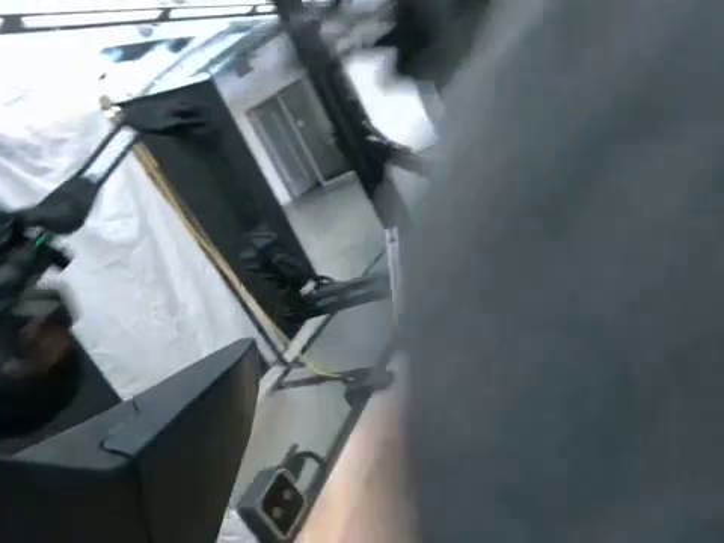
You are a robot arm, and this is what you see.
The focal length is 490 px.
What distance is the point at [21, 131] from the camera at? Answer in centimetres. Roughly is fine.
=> Approximately 195 centimetres.
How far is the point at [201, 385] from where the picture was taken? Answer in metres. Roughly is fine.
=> Looks like 0.08 metres.
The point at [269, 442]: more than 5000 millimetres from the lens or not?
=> no
